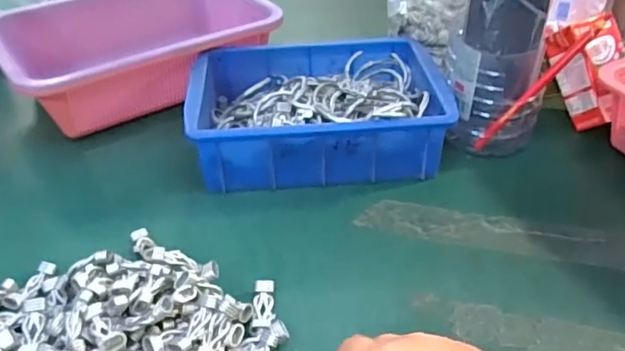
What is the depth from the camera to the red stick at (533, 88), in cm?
52.1
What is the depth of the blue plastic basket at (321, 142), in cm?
55.6
